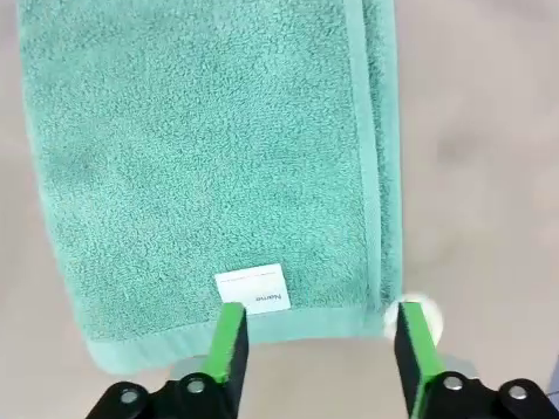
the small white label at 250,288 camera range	9 inches
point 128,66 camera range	7 inches
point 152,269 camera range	9 inches
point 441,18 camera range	7 inches
